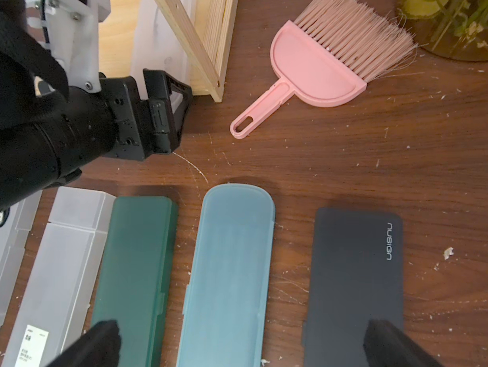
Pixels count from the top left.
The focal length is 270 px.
(1) Would you say the end effector should go up or down, in its camera view, to point directly at the pink hand brush?
(1) up
(2) down
Solution: 1
(2) Where is the pink hand brush left-right relative to the gripper fingers, and how far?
(1) 112 millimeters left
(2) 112 millimeters right
Solution: 2
(3) Does aligning the hand with the black case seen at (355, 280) involve moving right?
(1) No
(2) Yes
Solution: 2
(4) If we only count the gripper's forward direction, how far is the pink hand brush from the fingertips?
(1) 661 millimeters
(2) 420 millimeters
(3) 267 millimeters
Solution: 3
(5) How far ahead of your fingertips is the black case, counting only the way the gripper faces?
(1) 190 millimeters
(2) 51 millimeters
(3) 99 millimeters
(4) 367 millimeters
Solution: 3
